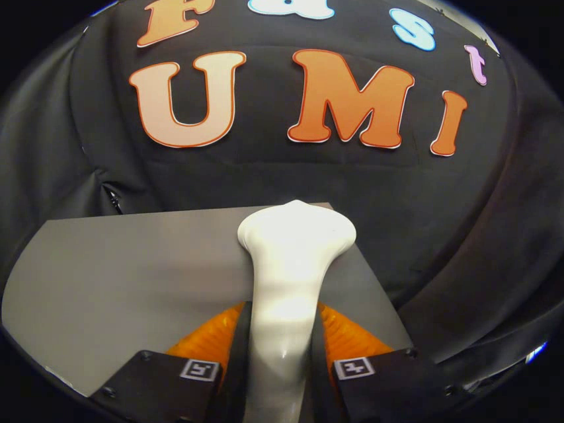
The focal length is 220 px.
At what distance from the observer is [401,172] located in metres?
0.702

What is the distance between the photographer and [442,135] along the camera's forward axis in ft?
1.964

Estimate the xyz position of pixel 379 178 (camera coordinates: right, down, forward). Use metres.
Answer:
(0.351, -0.138, 0.716)

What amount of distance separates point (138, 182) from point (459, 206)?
1417mm

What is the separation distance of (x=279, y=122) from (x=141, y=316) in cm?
60.4

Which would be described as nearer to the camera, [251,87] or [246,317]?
[246,317]

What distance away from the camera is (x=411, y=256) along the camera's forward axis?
95.7 centimetres

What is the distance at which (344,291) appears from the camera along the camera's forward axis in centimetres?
19.1

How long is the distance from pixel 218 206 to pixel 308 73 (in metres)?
0.590

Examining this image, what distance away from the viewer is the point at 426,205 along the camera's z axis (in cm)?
79.8

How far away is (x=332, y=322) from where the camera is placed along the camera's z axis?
10.9 centimetres

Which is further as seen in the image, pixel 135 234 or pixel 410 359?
pixel 135 234

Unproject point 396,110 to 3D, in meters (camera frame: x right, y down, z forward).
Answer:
(0.366, -0.376, 0.554)

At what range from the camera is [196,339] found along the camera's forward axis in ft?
0.278

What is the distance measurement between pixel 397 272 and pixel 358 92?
3.289 ft

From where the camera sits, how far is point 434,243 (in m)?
0.933

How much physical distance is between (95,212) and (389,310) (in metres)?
0.874

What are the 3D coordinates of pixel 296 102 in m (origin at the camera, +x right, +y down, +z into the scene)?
(0.041, -0.354, 0.537)

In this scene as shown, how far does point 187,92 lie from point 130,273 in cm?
55.5

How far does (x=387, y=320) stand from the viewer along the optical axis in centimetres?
15.9

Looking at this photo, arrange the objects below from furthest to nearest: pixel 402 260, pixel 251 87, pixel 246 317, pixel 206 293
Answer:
pixel 402 260 → pixel 251 87 → pixel 206 293 → pixel 246 317

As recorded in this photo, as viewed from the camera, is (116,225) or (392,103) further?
(392,103)

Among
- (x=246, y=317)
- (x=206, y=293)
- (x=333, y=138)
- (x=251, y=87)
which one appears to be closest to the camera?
(x=246, y=317)
